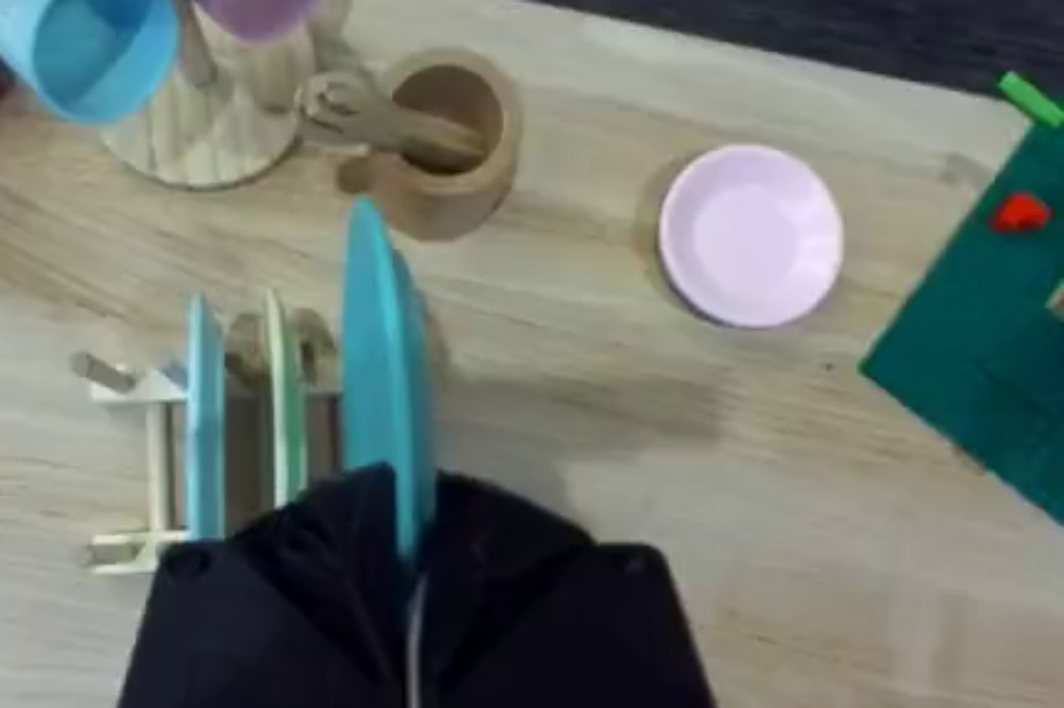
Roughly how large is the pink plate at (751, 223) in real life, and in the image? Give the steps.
Real size: about 7.8 cm
Edge pixels: (750, 146), (750, 326)
Size in the image = 326 - 146 = 180 px
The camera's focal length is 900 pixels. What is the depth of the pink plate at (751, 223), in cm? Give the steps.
Distance from the camera = focal length * real size / size in the image = 900 * 7.8 / 180 = 39.0 cm
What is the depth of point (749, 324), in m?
0.378
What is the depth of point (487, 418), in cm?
38.3
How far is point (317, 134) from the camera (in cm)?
30.2
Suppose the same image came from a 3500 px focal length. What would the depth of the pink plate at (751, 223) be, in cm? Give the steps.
Distance from the camera = focal length * real size / size in the image = 3500 * 7.8 / 180 = 151.7 cm
